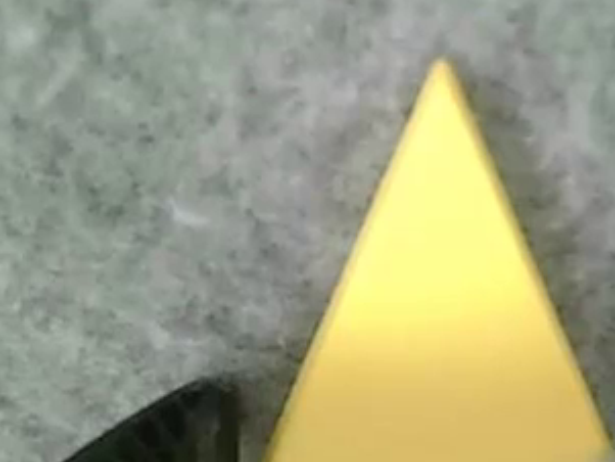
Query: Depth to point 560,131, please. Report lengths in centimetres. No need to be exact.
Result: 10 centimetres
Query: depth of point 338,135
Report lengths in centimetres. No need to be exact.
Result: 10 centimetres
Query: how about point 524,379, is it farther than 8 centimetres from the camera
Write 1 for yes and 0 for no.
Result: 1
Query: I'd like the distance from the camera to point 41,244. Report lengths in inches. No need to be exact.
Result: 4 inches
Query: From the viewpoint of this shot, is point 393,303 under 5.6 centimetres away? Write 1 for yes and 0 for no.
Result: 0
